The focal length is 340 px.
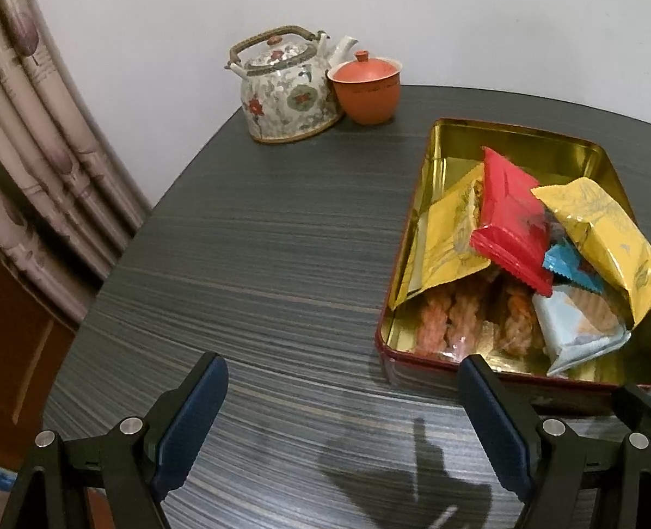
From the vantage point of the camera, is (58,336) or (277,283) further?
(58,336)

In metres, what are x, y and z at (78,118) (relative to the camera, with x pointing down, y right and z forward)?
(-0.375, -0.644, 0.632)

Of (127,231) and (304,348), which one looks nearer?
(304,348)

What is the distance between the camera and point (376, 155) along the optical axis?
0.350 metres

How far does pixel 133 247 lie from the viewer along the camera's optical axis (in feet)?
1.129

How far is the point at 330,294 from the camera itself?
0.251 metres

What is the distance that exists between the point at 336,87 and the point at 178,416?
14.86 inches

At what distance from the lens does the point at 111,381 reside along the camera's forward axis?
0.239m

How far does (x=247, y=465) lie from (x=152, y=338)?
0.141 m

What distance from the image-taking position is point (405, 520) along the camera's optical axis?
143 mm

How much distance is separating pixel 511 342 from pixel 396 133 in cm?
28.4

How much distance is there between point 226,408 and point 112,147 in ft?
2.826

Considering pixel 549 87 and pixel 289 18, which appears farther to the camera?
pixel 289 18

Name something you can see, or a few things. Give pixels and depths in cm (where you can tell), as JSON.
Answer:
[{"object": "yellow packet", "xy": [607, 240], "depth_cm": 13.1}, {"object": "red packet", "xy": [509, 218], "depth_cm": 17.1}, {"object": "orange lidded cup", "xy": [367, 87], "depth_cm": 33.6}, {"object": "flowered teapot", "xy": [286, 93], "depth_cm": 35.5}, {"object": "curtain", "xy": [13, 115]}]

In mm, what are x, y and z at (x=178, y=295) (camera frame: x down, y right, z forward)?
(28, -134, 283)

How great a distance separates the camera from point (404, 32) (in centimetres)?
38.7

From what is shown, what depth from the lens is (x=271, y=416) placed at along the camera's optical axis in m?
0.201

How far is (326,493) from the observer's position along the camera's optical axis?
0.162m
